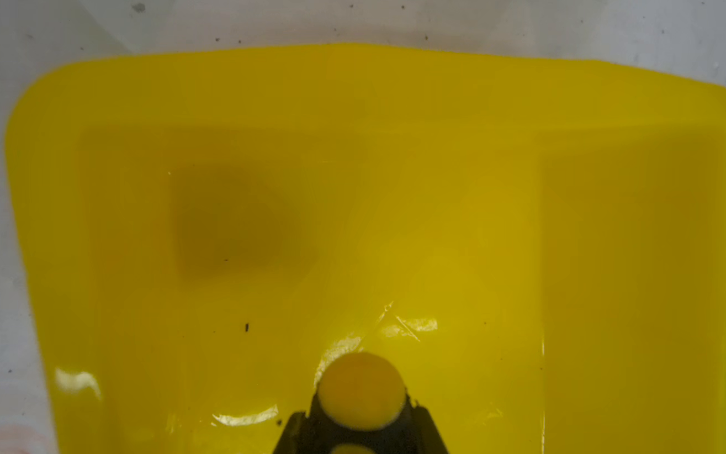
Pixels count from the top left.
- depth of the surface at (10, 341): 12.1 cm
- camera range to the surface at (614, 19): 19.5 cm
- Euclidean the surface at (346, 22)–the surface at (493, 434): 18.9 cm
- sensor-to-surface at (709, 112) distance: 11.6 cm
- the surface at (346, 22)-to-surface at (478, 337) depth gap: 2.7 cm
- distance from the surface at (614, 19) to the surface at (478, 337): 17.1 cm
